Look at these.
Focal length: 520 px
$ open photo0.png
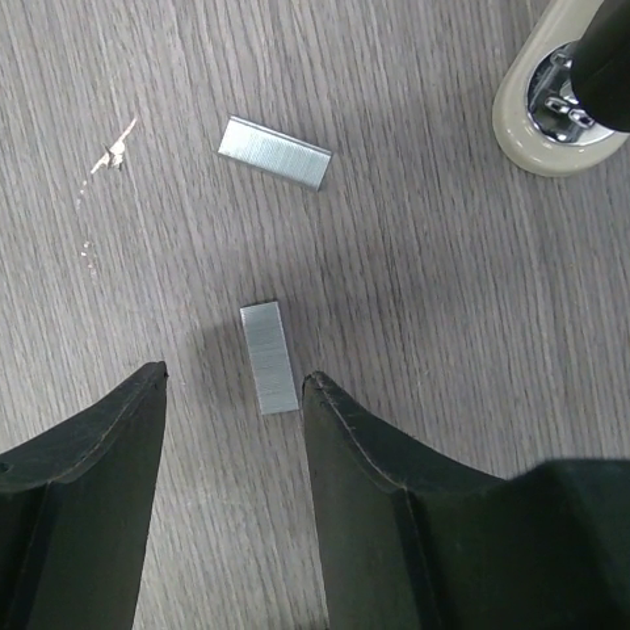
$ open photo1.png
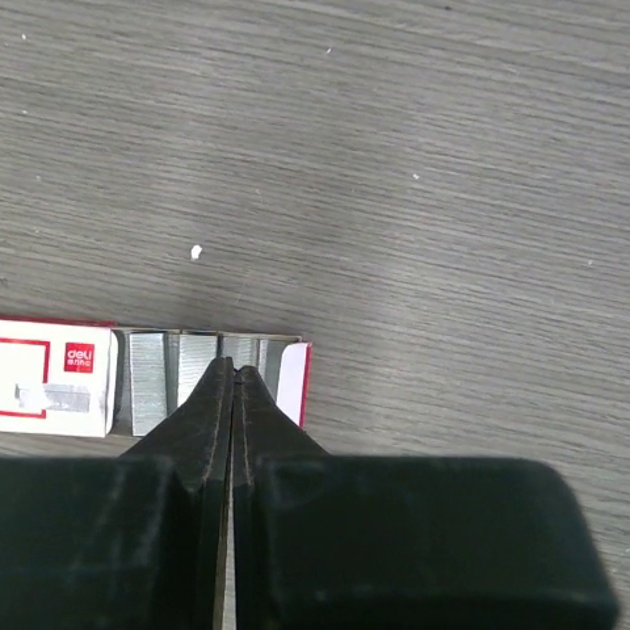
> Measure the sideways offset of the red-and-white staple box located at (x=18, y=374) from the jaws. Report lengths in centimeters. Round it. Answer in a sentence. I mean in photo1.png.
The off-center distance of the red-and-white staple box located at (x=18, y=374) from the gripper centerline is 7 centimeters to the left.
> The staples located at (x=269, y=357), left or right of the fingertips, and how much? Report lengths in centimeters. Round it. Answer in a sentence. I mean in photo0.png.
The TCP must translate sideways to align with the staples located at (x=269, y=357), by 1 centimeter to the right.
